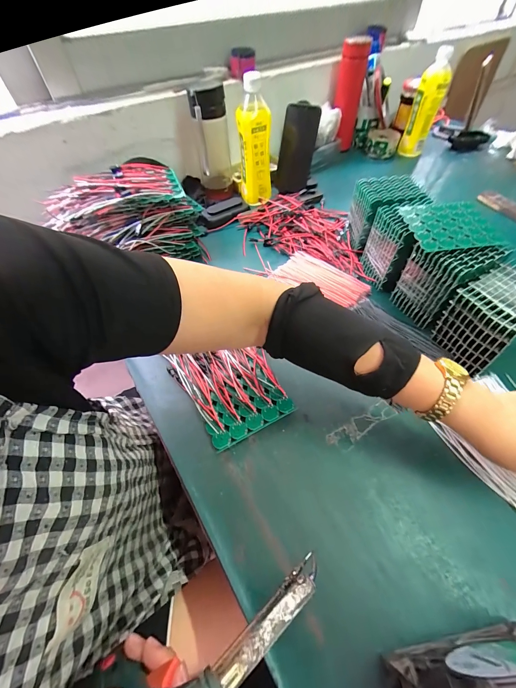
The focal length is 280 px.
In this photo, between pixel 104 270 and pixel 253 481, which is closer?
pixel 104 270

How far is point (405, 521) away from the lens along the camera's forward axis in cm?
27.8

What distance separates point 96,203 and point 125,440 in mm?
381

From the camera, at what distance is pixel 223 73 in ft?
2.083

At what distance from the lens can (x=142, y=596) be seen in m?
0.309

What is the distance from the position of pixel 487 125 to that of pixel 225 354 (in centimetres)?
106.2

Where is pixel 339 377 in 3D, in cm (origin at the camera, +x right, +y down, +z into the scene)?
(8.0, 3.3, 27.7)

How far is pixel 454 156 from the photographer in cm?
79.8

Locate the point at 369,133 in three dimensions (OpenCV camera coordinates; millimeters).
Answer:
(313, -592, 788)

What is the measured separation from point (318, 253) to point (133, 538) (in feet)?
1.661

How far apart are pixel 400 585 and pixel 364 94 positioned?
945mm

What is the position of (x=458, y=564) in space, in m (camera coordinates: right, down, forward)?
(0.185, 0.204, 0.259)

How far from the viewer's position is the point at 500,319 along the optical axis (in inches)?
12.06

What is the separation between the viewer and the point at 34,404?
0.170 metres

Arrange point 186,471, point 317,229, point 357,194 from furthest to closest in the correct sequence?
point 317,229 > point 357,194 > point 186,471

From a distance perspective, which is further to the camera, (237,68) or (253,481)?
(237,68)

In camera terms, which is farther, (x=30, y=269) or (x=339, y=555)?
(x=339, y=555)

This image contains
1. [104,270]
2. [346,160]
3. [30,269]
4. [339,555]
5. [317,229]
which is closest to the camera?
[30,269]

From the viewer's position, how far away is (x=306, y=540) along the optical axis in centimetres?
27.4

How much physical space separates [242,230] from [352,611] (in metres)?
0.620

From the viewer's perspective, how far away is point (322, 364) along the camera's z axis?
27.7 cm

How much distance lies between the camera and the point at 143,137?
627 mm

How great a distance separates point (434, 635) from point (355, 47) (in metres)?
0.960
